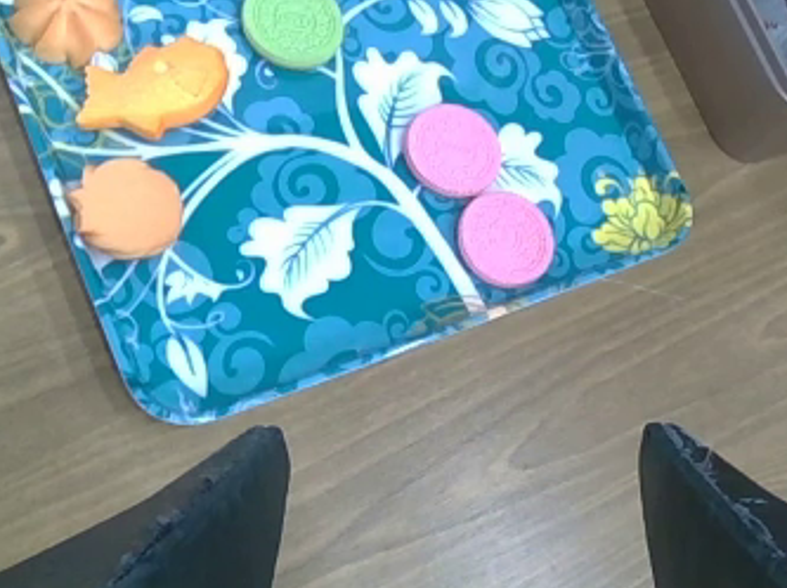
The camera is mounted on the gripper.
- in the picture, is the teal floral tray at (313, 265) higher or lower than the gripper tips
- Higher
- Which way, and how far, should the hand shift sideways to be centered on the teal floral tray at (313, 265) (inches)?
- Left by 2.4 inches
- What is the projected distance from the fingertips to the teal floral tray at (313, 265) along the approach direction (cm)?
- 18.2 centimeters
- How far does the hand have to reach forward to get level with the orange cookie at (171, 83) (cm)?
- 23.0 centimeters
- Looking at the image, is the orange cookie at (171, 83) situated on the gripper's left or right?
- Left
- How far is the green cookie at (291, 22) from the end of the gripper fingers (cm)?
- 30.4 centimeters
